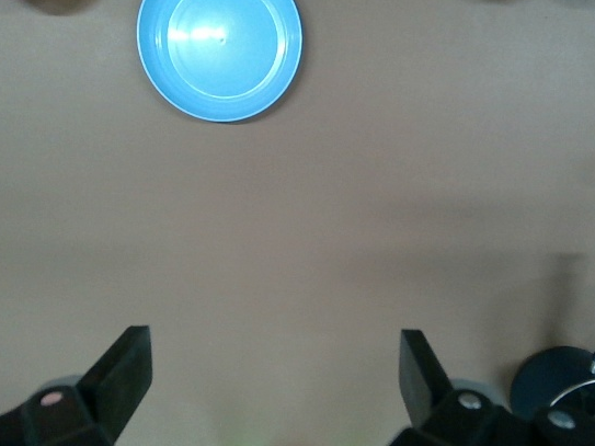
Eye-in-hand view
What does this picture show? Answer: A shiny blue plate lies on a plain greyish-beige surface, with two black gripper fingers at the bottom and a dark round object in the lower right corner.
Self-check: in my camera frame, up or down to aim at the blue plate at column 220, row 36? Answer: up
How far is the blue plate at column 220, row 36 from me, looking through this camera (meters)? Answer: 0.528
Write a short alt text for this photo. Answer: Blue plate on a plain surface
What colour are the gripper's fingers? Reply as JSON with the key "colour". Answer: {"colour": "black"}
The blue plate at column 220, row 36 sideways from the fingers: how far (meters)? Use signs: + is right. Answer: -0.094
